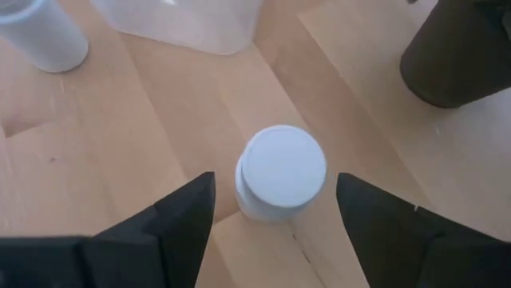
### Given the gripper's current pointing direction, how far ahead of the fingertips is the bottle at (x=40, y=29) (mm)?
74mm

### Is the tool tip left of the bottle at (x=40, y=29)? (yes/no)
No

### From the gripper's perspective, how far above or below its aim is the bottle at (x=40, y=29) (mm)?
Up by 66mm

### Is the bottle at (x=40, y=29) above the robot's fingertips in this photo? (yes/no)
Yes

